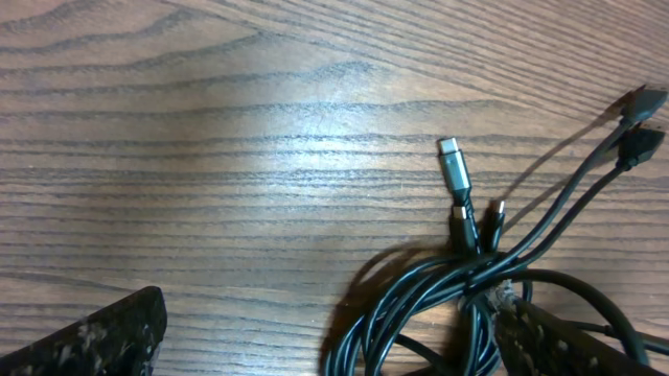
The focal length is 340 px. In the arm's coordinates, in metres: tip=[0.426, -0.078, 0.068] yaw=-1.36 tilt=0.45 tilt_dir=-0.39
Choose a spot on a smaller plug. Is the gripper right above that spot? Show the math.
Smaller plug: pixel (642, 140)
Spot straight below the gripper: (292, 243)
Gap right in the image ≈ 0.212 m
Gap up in the image ≈ 0.056 m
Image right, in the arm's axes = (cos(yaw), sin(yaw)) = (cos(-1.36), sin(-1.36)) = (0.209, -0.978)
Image up, in the arm's axes = (-sin(yaw), cos(yaw)) = (0.978, 0.209)
Move = gap right × image right + gap up × image up = 0.212 × (0.209, -0.978) + 0.056 × (0.978, 0.209) = (0.099, -0.196) m
Target = tip + move = (0.426, -0.078) + (0.099, -0.196) = (0.525, -0.274) m
Distance to move = √(0.099² + (-0.196)²) = 0.220 m
Lined up (within 0.02 m)? 0.220 ≥ 0.02, so no
